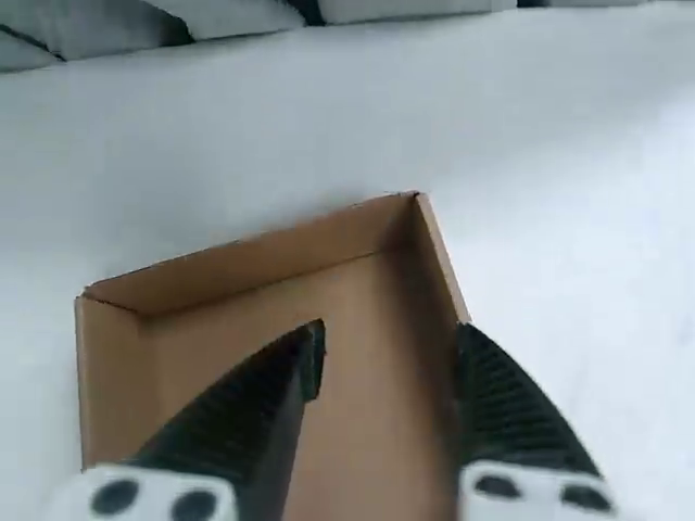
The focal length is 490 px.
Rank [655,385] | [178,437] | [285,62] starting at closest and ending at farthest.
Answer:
1. [178,437]
2. [655,385]
3. [285,62]

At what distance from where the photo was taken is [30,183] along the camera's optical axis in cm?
31.9

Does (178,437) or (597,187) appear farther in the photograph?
(597,187)

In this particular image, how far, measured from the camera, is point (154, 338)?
0.271 m

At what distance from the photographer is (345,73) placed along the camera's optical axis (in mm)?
298

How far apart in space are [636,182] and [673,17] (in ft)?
0.336

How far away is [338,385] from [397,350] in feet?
0.117

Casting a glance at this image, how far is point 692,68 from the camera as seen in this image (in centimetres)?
25.6

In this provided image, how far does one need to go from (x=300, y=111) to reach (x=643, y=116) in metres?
0.186

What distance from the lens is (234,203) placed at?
291 millimetres

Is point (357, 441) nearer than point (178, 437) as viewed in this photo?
No

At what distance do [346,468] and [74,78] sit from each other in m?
0.308

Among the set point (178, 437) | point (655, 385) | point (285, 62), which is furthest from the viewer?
point (285, 62)

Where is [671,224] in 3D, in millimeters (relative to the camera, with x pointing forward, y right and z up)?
(236, 157, 14)

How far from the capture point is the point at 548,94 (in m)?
0.267

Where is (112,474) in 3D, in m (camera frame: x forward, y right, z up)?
(0.075, -0.035, -0.033)

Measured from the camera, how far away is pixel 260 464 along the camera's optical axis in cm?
8.2

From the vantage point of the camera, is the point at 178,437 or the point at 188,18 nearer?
the point at 178,437

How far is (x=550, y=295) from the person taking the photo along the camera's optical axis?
0.236 meters

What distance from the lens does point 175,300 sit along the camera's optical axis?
265 mm

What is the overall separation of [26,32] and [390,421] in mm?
336

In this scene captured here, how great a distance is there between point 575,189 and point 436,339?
103mm

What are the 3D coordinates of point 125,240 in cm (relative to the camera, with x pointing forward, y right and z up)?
(29.7, -13.0, 0.8)
